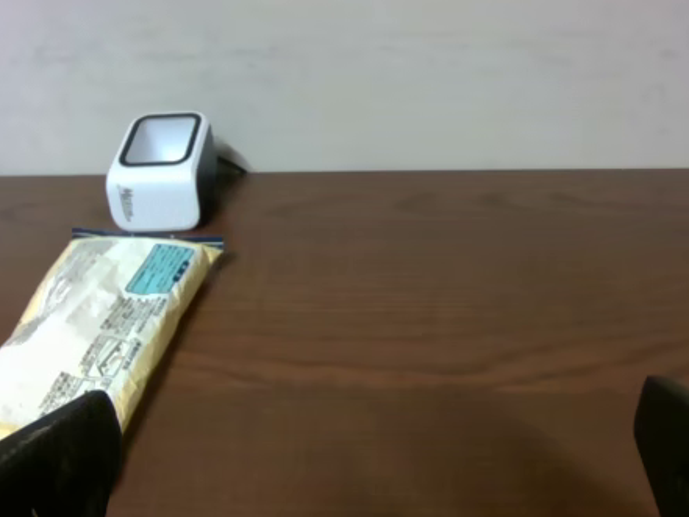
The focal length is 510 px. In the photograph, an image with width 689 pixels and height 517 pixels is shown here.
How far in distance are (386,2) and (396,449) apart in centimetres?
43.0

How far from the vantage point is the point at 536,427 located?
285 mm

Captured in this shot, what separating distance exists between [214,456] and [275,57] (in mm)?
420

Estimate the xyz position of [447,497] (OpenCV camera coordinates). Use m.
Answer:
(0.052, 0.120, 0.254)

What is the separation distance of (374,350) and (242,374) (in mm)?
89

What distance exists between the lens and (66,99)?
1.965 ft

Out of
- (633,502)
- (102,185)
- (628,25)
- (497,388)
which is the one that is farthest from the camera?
(102,185)

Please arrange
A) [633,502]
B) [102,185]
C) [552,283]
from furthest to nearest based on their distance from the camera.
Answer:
[102,185]
[552,283]
[633,502]

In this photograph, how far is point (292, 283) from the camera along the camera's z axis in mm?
423

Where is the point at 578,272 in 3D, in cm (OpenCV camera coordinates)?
(19.3, 1.1, 40.7)

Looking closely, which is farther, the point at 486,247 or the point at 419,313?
the point at 486,247

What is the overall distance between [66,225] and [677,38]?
659mm

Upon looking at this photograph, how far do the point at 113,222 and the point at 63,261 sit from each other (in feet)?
0.47

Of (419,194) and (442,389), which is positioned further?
(419,194)

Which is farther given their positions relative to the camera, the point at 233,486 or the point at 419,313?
the point at 419,313

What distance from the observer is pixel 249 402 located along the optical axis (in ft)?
1.04

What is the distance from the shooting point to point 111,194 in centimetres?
48.9

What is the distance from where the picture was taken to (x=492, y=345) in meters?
0.34

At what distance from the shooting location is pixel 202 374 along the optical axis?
0.34 m

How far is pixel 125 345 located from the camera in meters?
0.33

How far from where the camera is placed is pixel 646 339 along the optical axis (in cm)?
33.5

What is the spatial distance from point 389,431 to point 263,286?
0.18 meters

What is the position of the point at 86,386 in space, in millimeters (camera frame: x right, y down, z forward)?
(-150, 75, 304)
